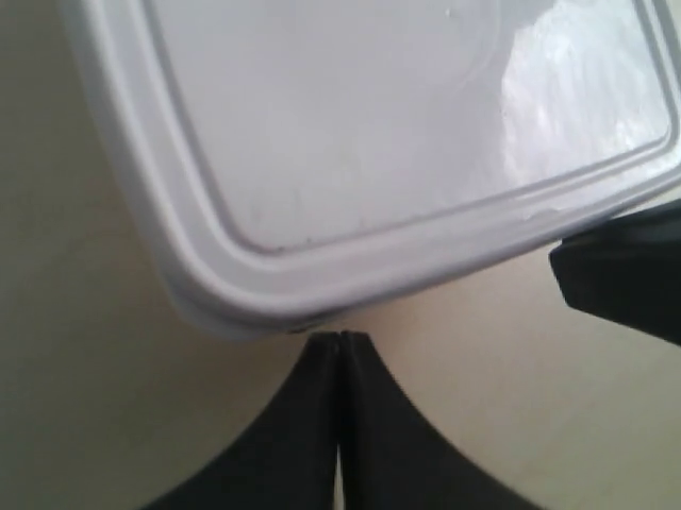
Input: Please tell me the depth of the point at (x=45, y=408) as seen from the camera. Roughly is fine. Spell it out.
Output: One hundred forty-six millimetres
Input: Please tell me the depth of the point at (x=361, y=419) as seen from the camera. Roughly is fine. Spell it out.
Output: Eighty-one millimetres
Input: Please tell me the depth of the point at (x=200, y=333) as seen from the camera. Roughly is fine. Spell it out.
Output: One hundred sixty-six millimetres
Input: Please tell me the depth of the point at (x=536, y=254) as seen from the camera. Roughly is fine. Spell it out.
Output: Two hundred twenty-eight millimetres
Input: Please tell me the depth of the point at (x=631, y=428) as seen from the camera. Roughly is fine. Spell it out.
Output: Two hundred thirty-four millimetres
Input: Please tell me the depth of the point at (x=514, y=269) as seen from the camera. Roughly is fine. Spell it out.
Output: Two hundred twenty-one millimetres
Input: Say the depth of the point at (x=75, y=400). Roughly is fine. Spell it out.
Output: One hundred forty-nine millimetres
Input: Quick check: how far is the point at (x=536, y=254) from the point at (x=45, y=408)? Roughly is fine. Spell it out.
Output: One hundred ninety millimetres
